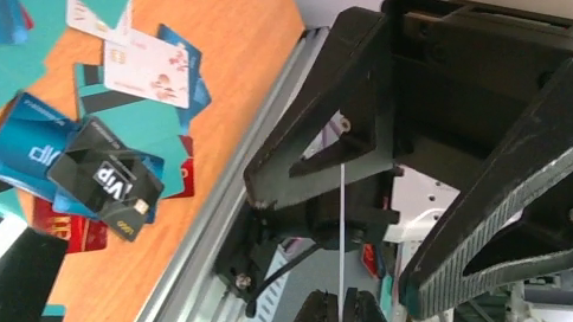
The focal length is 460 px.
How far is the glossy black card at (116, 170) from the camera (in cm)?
33.9
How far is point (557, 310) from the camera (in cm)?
307.4
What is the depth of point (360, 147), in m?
0.188
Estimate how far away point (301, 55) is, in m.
0.625
